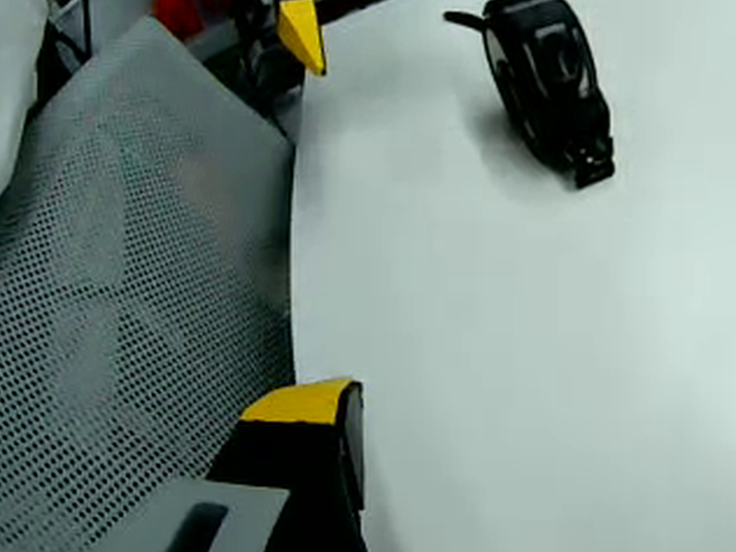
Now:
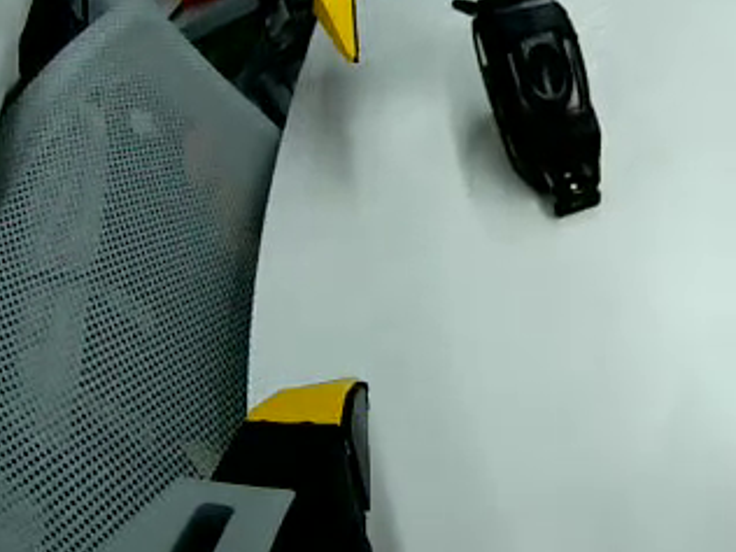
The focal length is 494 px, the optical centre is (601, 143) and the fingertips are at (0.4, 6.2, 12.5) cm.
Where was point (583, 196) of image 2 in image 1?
[601, 167]
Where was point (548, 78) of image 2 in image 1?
[563, 61]
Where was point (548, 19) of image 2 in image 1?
[556, 13]
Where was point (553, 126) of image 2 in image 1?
[567, 108]
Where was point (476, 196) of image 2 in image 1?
[497, 178]
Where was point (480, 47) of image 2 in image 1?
[494, 42]
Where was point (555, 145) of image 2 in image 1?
[570, 125]
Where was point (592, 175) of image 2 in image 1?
[606, 149]
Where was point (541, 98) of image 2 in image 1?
[557, 81]
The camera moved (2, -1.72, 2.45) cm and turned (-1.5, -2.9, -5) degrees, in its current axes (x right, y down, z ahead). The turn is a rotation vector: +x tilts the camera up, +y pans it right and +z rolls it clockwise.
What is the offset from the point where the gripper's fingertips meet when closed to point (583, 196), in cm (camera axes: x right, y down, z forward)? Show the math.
Match in image 1: (601, 167)
Lens distortion: small
With the camera's turn undone = (601, 167) rotated by (1.5, 2.9, 5) degrees = (624, 155)
Shift in x = 624 - 583 = 41 px
Pixels from centre = 624 - 601 = 23 px
Depth = (focal length * move right - pixels from centre * move ahead) / shift = (494 * 2 - 23 * 2.45) / 41 = (988 - 56.35) / 41 = 931.65 / 41 = 22.7 cm
Right of the camera = (x - centre x) * depth / focal length = (583 - 601) * 22.7 / 494 = -0.8 cm
Down from the camera = (y - centre y) * depth / focal length = (196 - 143) * 22.7 / 494 = 2.4 cm
From the fingertips = (right, down, depth) - fingertips = (-0.8, 2.4, 22.7) - (0.4, 6.2, 12.5) = (-1.2, -3.8, 10.2) cm
Would the fingertips close on that exact spot? no
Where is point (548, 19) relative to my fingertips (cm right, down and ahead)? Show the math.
Match in image 1: (556, 13)
Lens distortion: small
With the camera's turn undone = (556, 13) rotated by (1.5, 2.9, 5) degrees = (593, -3)
Shift in x = 593 - 548 = 45 px
Pixels from centre = 593 - 601 = -8 px
Depth = (focal length * move right - pixels from centre * move ahead) / shift = (494 * 2 - (-8) * 2.45) / 45 = (988 - (-19.6)) / 45 = 1007.6 / 45 = 22.4 cm
Right of the camera: about -2.5 cm
Down from the camera: about -5.8 cm
From the fingertips = (right, down, depth) - fingertips = (-2.5, -5.8, 22.4) - (0.4, 6.2, 12.5) = (-2.9, -12.0, 9.9) cm
Would the fingertips close on that exact spot? no
